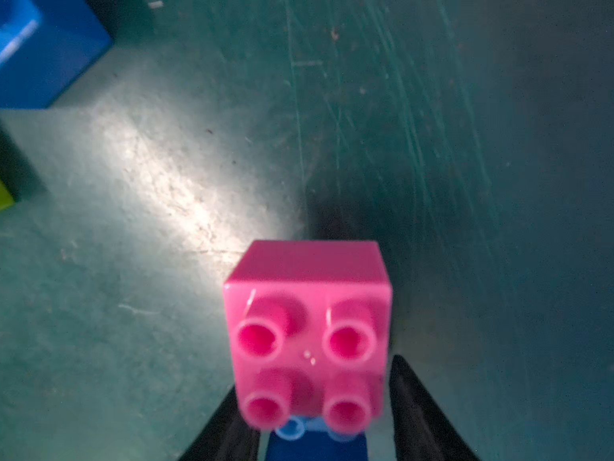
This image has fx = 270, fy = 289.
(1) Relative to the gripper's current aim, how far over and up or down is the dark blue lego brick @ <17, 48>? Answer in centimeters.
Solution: 6.9 left, 9.5 up
